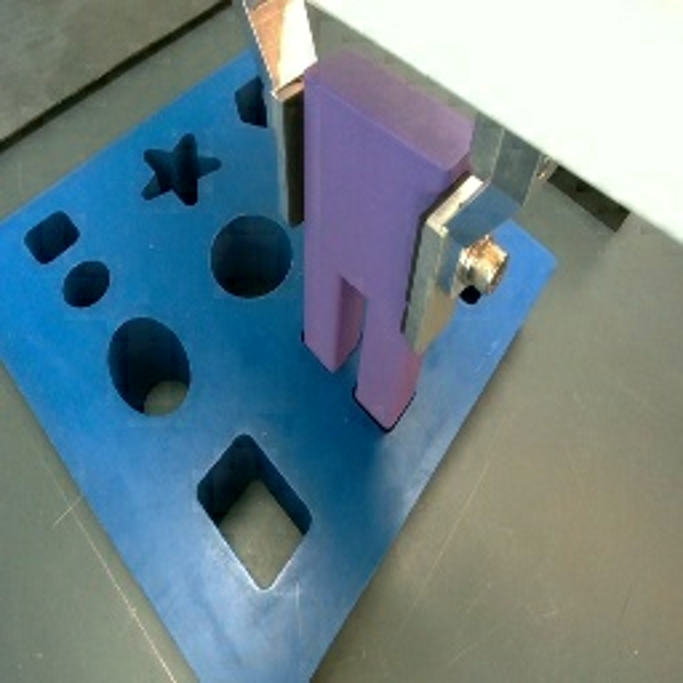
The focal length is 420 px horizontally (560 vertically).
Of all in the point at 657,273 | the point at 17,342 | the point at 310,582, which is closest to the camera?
the point at 310,582

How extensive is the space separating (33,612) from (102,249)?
13.5cm

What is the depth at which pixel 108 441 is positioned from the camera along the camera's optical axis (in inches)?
7.01

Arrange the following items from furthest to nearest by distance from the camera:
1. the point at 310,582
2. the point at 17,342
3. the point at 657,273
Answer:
the point at 657,273
the point at 17,342
the point at 310,582

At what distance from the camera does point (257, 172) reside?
24.6 centimetres

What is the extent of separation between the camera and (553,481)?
9.26 inches

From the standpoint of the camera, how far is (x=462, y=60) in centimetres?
7.7

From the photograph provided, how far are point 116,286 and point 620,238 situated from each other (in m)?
0.344

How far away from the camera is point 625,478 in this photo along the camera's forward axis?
238 mm

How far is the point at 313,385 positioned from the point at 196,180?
0.492 ft

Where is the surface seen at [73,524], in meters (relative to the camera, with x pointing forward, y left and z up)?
(0.208, 0.131, -0.068)

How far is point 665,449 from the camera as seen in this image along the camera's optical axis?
0.811 feet

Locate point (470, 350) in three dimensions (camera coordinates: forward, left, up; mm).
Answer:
(207, -68, -2)

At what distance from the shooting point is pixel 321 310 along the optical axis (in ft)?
0.586

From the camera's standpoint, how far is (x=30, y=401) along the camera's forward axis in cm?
18.3

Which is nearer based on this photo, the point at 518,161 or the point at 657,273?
the point at 518,161

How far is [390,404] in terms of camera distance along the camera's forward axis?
175mm

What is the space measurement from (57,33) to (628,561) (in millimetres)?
465

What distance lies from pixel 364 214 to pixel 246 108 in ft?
0.619

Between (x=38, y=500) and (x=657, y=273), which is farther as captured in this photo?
(x=657, y=273)

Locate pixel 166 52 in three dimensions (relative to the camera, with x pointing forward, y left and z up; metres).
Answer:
(0.366, 0.148, 0.194)

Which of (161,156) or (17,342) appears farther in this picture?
(161,156)
